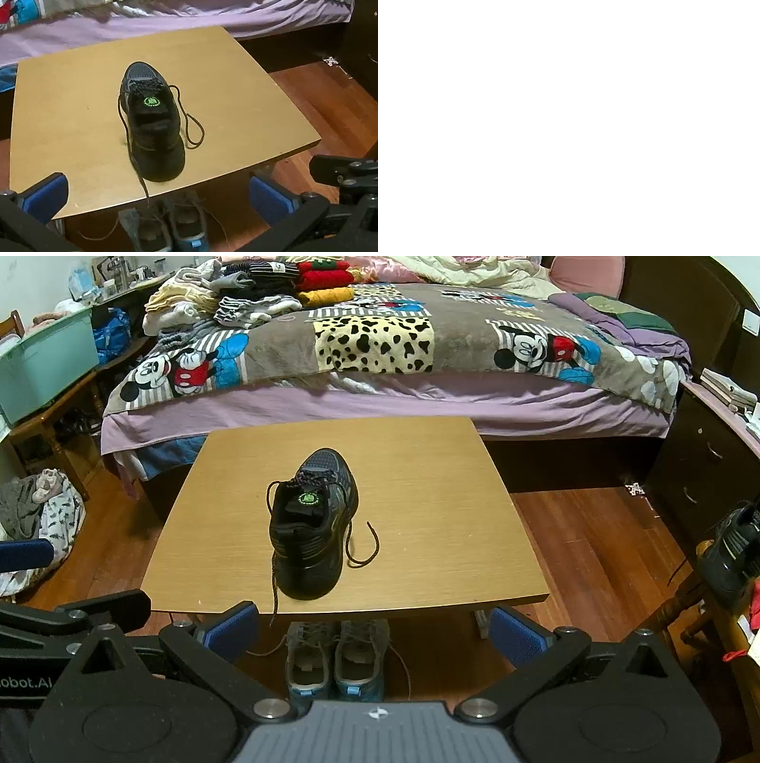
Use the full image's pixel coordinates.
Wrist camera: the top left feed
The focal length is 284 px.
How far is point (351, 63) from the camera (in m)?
1.194
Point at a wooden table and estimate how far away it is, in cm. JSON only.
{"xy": [67, 110], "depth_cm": 59.4}
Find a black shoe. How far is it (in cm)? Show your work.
Location: (153, 125)
Edge pixels: (126, 125), (180, 118)
Size in pixels = √((180 - 126)² + (125 - 118)²) = 54 px
Actual size ≈ 8.9 cm
Distance from the camera = focal length · actual size / size in pixels = 284 · 8.9 / 54 = 46.8 cm
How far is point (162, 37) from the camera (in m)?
0.813
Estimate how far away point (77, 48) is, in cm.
76.7
